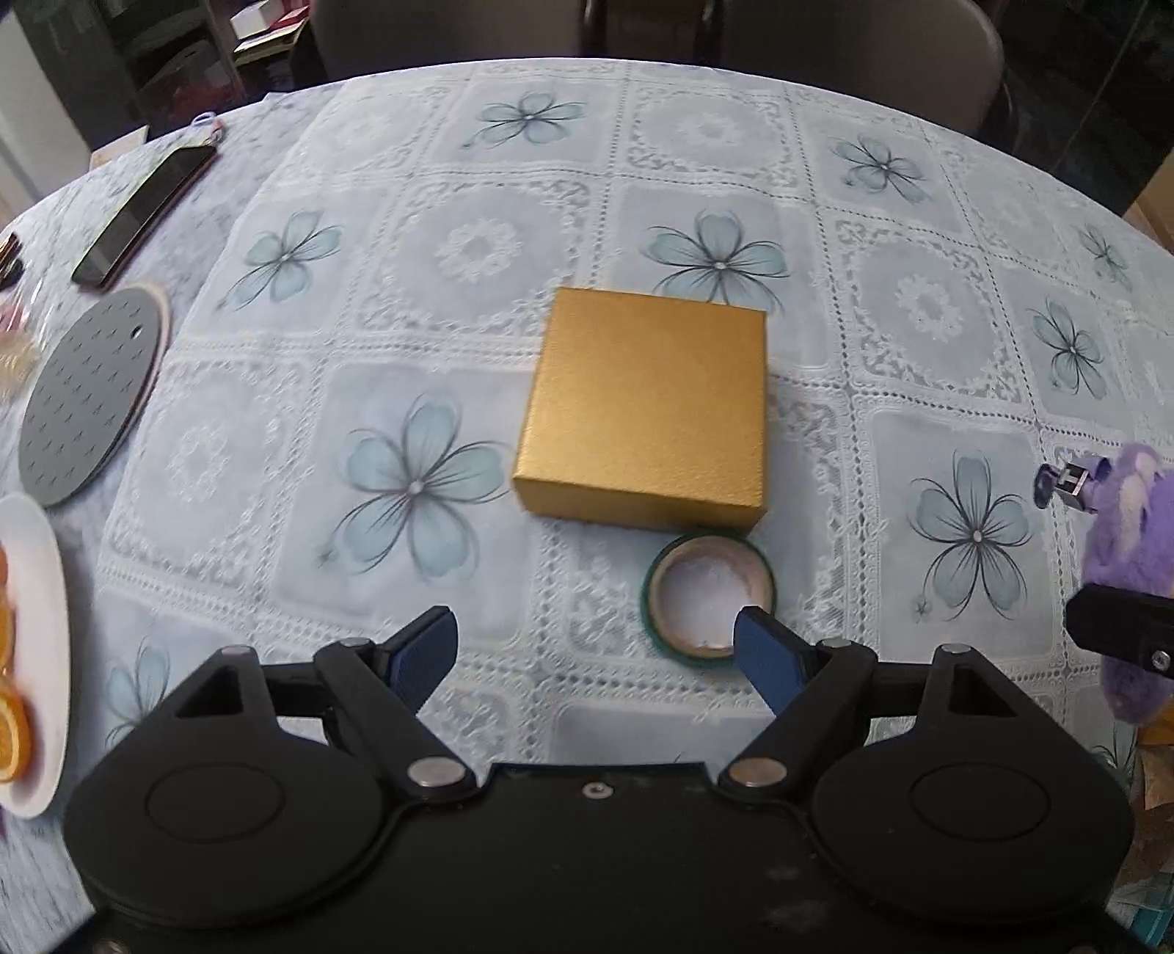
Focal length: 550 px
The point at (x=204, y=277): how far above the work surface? 0 mm
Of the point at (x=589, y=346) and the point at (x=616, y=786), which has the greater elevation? The point at (x=616, y=786)
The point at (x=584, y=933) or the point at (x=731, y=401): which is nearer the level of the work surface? The point at (x=731, y=401)
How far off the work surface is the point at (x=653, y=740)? 0 mm
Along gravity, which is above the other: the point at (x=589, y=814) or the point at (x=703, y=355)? The point at (x=589, y=814)
